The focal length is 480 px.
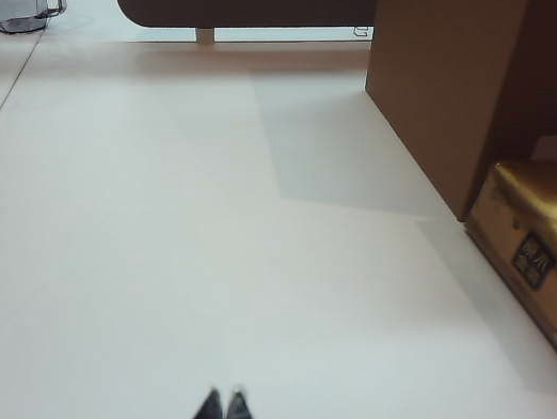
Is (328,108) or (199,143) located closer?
(199,143)

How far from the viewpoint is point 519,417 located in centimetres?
23.0

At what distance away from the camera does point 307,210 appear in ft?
1.16

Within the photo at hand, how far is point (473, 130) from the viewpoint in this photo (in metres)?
0.33

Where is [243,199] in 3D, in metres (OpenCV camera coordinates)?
(-0.026, -0.008, 0.360)

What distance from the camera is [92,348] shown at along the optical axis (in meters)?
0.25

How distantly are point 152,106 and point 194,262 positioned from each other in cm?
23.0

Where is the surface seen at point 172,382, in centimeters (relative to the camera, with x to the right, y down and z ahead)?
(-5.2, 8.4, 23.5)

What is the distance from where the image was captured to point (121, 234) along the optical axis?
1.051ft

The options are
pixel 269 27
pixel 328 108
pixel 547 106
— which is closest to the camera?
pixel 547 106

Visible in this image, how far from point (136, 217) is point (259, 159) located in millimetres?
120

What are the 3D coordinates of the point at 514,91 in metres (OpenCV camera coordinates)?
(0.141, -0.070, 0.294)

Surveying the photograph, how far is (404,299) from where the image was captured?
0.29m

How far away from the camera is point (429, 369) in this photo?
0.25m

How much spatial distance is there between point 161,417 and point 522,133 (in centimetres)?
26.9

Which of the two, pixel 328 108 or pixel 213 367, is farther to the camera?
pixel 328 108

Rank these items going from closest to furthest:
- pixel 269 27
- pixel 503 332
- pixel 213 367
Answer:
pixel 213 367
pixel 503 332
pixel 269 27

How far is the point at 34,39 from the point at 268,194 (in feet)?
1.42

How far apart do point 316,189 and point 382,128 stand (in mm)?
127

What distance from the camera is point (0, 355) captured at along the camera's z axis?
0.24 metres

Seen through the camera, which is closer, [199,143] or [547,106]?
[547,106]

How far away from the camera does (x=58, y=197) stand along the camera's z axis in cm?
35.0

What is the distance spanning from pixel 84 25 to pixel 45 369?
1.828ft
